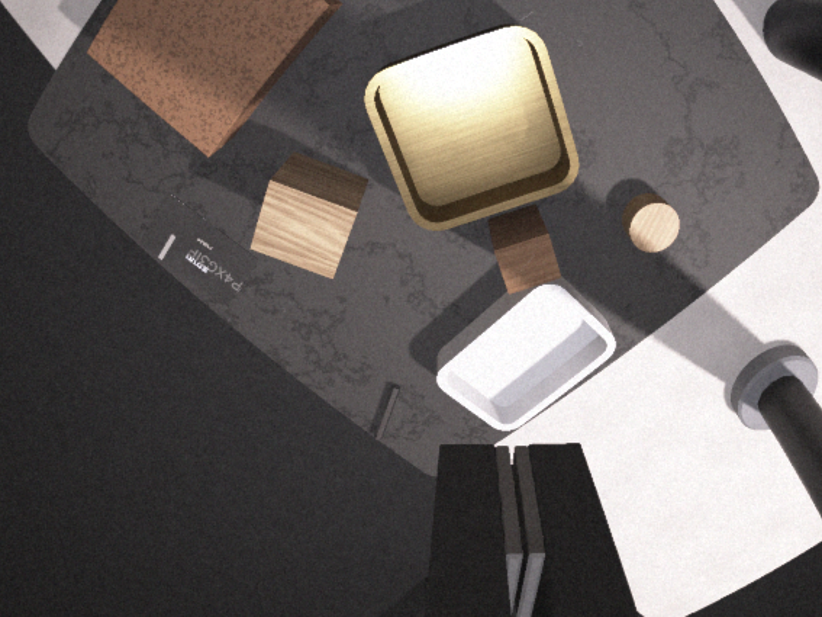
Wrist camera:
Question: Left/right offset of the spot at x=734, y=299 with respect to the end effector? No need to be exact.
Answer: Right 23 cm.

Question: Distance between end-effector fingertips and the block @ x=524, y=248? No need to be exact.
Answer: 27 cm.

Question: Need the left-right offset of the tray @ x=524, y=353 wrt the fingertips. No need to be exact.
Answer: Right 5 cm.

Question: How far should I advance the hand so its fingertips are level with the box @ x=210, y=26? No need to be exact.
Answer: 26 cm.

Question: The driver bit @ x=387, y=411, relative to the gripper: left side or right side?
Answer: Left.

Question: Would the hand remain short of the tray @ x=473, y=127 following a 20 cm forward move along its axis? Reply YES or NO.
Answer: YES.

